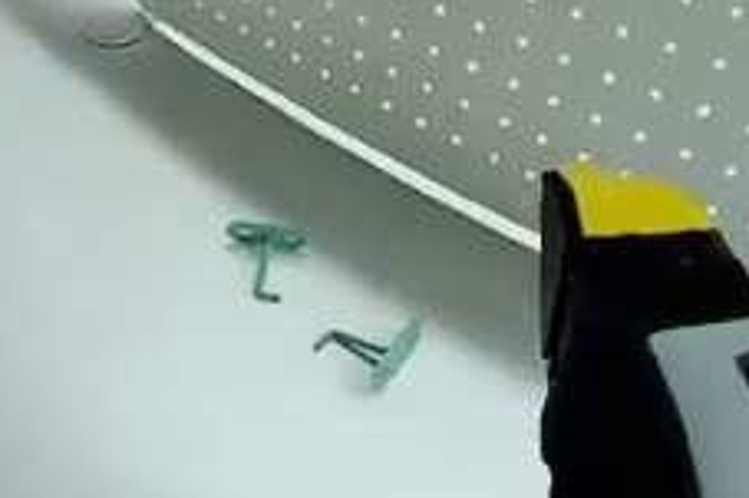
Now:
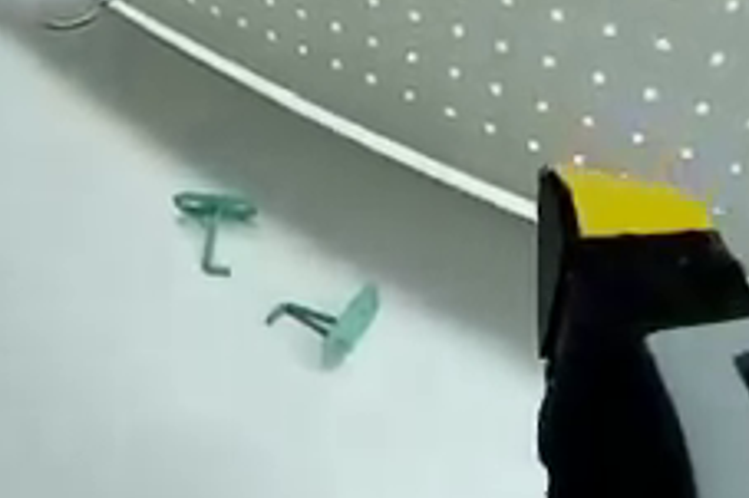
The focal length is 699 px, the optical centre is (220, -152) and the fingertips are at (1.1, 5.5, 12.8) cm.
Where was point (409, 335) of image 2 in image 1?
[453, 368]
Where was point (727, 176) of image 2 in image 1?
[746, 232]
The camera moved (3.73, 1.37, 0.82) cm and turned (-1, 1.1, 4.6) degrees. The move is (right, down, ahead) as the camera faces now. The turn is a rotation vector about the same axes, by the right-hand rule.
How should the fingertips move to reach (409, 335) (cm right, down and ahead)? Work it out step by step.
In image 1: (453, 368)
Lens distortion: too large to triangulate
Depth by eye ≈ 25.1 cm
Right of the camera ≈ 8.5 cm
Down from the camera ≈ 22.0 cm
From the fingertips = (right, down, depth) - fingertips = (8.5, 22.0, 25.1) - (1.1, 5.5, 12.8) = (7.4, 16.5, 12.3) cm
Between the fingers? no
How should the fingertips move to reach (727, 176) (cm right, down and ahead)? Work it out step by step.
In image 1: (746, 232)
Lens distortion: too large to triangulate
Depth by eye ≈ 22.3 cm
Right of the camera ≈ 22.5 cm
Down from the camera ≈ 14.5 cm
From the fingertips = (right, down, depth) - fingertips = (22.5, 14.5, 22.3) - (1.1, 5.5, 12.8) = (21.4, 9.0, 9.5) cm
Between the fingers? no
